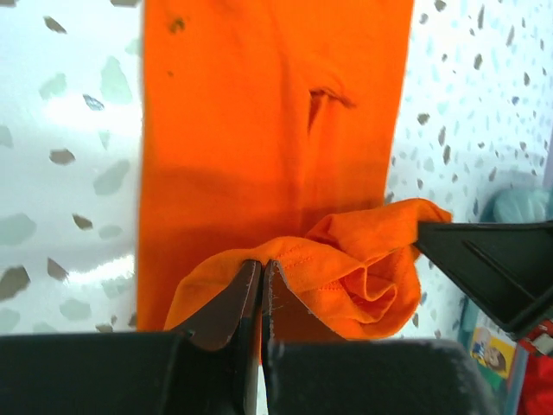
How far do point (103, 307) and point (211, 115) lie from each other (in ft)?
0.423

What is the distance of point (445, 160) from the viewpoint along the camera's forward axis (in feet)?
1.206

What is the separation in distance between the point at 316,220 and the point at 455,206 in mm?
222

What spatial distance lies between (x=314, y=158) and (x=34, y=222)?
176mm

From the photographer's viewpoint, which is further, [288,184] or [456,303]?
[456,303]

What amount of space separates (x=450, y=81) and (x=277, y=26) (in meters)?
0.227

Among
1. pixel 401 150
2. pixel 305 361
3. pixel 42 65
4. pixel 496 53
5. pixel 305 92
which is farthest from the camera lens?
pixel 496 53

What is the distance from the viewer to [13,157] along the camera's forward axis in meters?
0.160

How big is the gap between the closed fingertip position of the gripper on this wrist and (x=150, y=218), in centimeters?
8.6

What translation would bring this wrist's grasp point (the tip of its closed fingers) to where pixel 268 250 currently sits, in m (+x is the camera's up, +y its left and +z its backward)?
(0.006, -0.002, -0.005)

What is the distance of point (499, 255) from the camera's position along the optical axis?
7.80 inches

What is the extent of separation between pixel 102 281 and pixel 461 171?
1.247ft

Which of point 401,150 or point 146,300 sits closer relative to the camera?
point 146,300

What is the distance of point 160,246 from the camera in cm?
20.2

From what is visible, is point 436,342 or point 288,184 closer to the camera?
point 436,342

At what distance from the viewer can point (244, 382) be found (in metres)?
0.065

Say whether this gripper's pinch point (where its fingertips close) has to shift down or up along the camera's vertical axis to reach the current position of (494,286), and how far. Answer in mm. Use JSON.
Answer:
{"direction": "down", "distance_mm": 21}

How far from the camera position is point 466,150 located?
1.277ft

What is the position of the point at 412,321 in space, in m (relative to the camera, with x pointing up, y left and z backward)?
(-0.126, -0.148, -0.380)

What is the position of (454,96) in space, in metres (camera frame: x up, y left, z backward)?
(0.122, -0.186, -0.359)

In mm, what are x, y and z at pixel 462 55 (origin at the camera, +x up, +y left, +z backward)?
(165, -193, -355)

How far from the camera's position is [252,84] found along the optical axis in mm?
214

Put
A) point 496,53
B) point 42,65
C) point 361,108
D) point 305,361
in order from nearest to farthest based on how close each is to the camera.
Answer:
point 305,361, point 42,65, point 361,108, point 496,53

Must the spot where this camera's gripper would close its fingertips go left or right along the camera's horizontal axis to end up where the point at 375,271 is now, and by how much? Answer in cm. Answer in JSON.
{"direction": "right", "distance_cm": 6.8}

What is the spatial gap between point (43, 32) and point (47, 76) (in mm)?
20

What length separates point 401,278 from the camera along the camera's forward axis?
21.2 cm

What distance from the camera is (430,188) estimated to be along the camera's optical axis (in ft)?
1.180
